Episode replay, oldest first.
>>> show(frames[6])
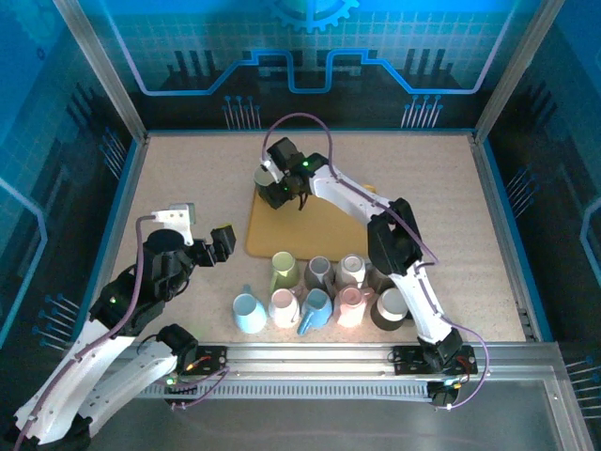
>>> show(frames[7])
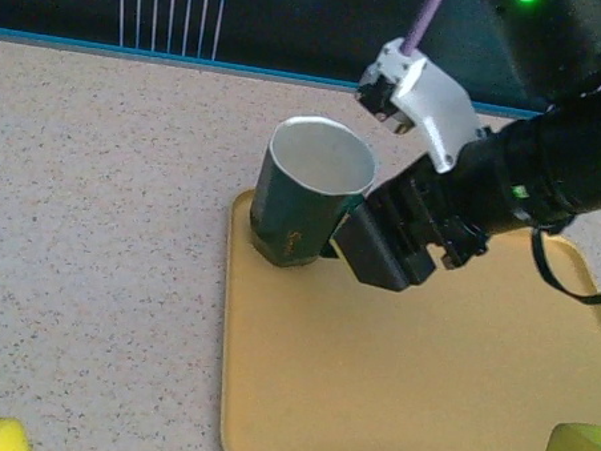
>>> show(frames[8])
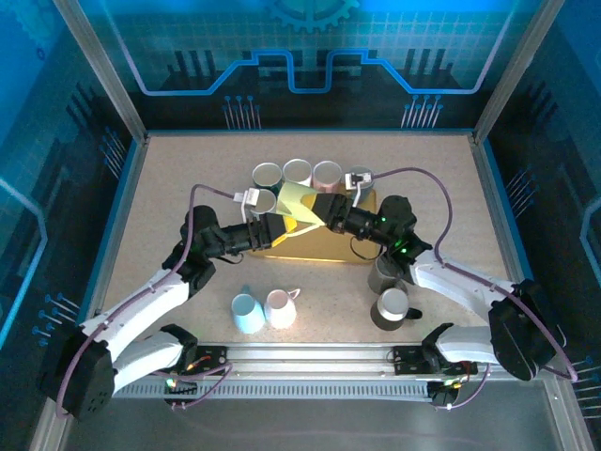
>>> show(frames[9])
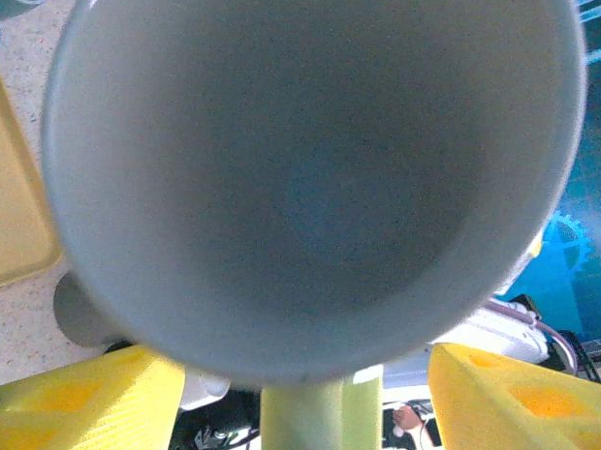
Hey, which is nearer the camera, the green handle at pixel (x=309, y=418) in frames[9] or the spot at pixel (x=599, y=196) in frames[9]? The green handle at pixel (x=309, y=418) in frames[9] is closer to the camera.
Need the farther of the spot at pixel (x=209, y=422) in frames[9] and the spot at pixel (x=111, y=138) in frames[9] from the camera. My answer is the spot at pixel (x=209, y=422) in frames[9].
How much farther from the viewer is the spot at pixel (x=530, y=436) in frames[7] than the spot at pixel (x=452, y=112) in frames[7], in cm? About 9.9 centimetres further away.
